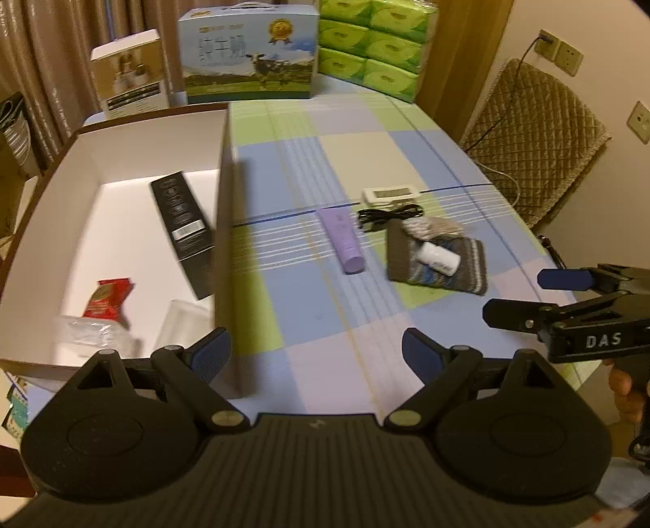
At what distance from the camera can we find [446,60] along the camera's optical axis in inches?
29.03

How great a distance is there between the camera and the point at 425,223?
0.35 m

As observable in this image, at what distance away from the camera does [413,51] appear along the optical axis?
1.742 ft

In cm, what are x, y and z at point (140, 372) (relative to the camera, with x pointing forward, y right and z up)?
(7.6, -5.3, -3.5)

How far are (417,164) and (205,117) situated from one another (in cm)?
36.1

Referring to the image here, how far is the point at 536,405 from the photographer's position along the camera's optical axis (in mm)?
51

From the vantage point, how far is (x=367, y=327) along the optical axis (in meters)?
0.32

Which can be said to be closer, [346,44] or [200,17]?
[200,17]

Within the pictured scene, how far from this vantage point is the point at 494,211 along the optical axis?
460 millimetres

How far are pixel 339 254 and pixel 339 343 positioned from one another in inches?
4.15

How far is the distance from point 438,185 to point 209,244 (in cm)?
39.0

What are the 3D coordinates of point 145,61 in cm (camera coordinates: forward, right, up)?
(39.5, -30.9, 35.3)

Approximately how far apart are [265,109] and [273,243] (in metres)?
0.34

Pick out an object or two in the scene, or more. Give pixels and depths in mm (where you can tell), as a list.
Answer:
- grey striped knitted cloth (404, 262): 353 mm
- checked blue-and-green worktop (309, 171): 460 mm
- lilac cylindrical tube (343, 240): 360 mm
- long black carton (183, 228): 273 mm
- coiled black cable (386, 215)
- red foil packet (108, 299): 269 mm

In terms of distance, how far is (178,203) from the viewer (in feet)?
0.95

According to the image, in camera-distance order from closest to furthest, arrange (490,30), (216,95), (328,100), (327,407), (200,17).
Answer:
(327,407) → (200,17) → (216,95) → (328,100) → (490,30)

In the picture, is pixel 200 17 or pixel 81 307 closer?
pixel 81 307

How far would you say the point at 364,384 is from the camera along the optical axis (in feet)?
0.93
